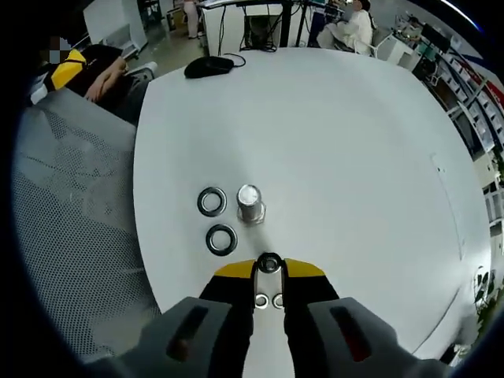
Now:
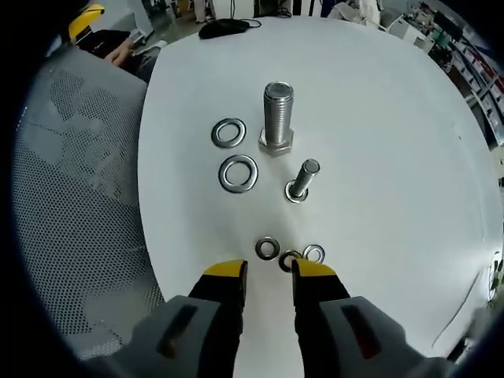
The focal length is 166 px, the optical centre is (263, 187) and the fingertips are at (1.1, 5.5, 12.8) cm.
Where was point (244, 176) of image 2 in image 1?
[227, 243]
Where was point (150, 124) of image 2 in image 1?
[143, 179]
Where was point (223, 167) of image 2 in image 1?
[209, 234]
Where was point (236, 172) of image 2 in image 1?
[220, 238]
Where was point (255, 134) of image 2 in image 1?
[234, 204]
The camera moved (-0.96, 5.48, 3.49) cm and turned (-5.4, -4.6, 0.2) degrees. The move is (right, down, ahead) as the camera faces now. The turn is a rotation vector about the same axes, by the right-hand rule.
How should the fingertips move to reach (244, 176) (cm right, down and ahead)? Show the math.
Same point in image 1: (227, 243)
Lens distortion: too large to triangulate
Depth ≈ 14.7 cm
Right of the camera = (x − centre x) × depth ÷ focal length = (244 − 263) × 14.7 ÷ 166 = -1.7 cm
Down from the camera = (y − centre y) × depth ÷ focal length = (176 − 187) × 14.7 ÷ 166 = -1.0 cm
From the fingertips = (right, down, depth) − fingertips = (-1.7, -1.0, 14.7) − (1.1, 5.5, 12.8) = (-2.8, -6.5, 1.9) cm
If I closed now, would that point be between the fingertips? no
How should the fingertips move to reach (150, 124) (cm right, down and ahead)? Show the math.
Same point in image 1: (143, 179)
Lens distortion: too large to triangulate
Depth ≈ 17.4 cm
Right of the camera ≈ -15.3 cm
Down from the camera ≈ -8.4 cm
From the fingertips = (right, down, depth) − fingertips = (-15.3, -8.4, 17.4) − (1.1, 5.5, 12.8) = (-16.4, -13.9, 4.6) cm
If I closed now, would that point be between the fingertips? no
